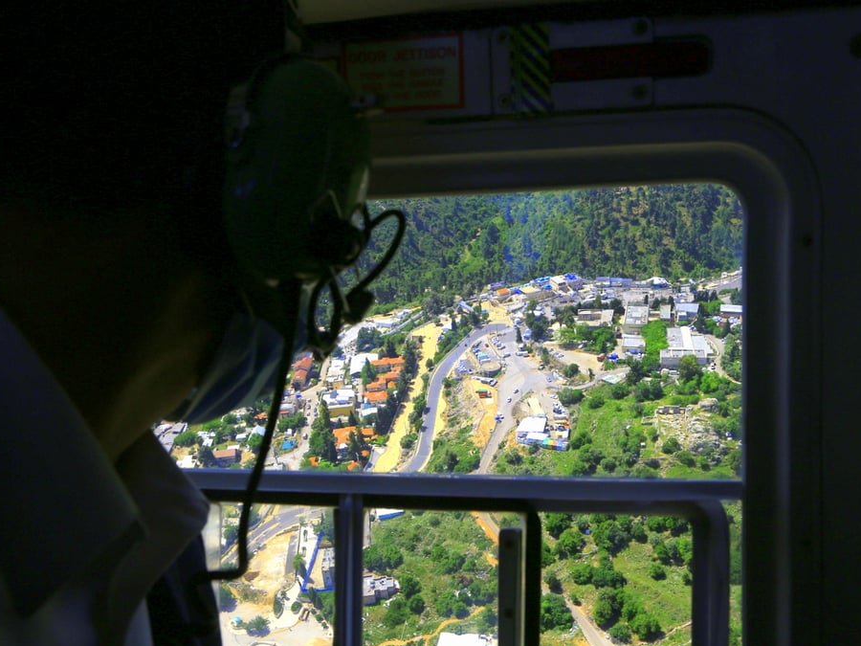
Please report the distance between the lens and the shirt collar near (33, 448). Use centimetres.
45.3cm.
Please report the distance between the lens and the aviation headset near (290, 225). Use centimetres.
51.9cm.
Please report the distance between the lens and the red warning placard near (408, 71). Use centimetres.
82.1cm.
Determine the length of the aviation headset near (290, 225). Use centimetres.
21.6cm.
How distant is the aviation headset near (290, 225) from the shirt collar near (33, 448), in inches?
7.7in.
